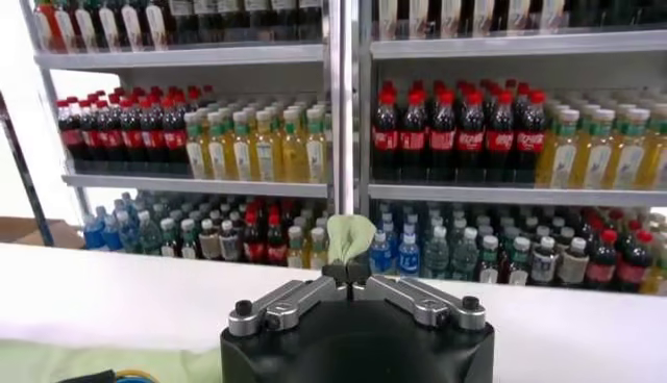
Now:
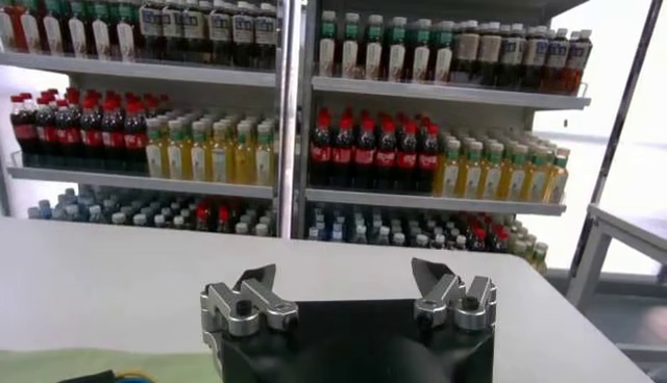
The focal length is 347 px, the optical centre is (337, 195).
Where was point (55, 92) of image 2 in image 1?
[102, 93]
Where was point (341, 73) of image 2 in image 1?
[408, 33]
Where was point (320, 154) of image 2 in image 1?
[385, 141]
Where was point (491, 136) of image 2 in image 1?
[621, 100]
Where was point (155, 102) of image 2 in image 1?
[197, 94]
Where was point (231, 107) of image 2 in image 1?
[281, 93]
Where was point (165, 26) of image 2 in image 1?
[195, 2]
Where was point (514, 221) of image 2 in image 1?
[650, 213]
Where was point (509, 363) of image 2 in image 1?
out of view
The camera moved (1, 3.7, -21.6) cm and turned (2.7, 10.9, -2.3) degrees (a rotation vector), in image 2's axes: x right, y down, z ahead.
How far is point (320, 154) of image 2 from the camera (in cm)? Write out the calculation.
Same point in image 1: (385, 141)
Lens distortion: small
Corrected for the turn = (385, 141) rotated by (-2.7, -10.9, 2.3) degrees = (320, 159)
Parallax in y = 159 - 154 = 5 px, too small to triangulate
Depth by eye ≈ 111.9 cm
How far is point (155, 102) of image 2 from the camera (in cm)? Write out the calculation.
Same point in image 1: (197, 94)
Lens distortion: small
Corrected for the turn = (197, 94) rotated by (-2.7, -10.9, 2.3) degrees = (120, 95)
Parallax in x = 120 - 155 = -35 px
Pixels from centre = 120 - 337 = -217 px
Depth = (focal length × move right - pixels from centre × move ahead) / parallax = (347 × 1 - (-217) × (-21.6)) / (-35) = (347 - 4687.2) / (-35) = -4340.2 / (-35) = 124.0 cm
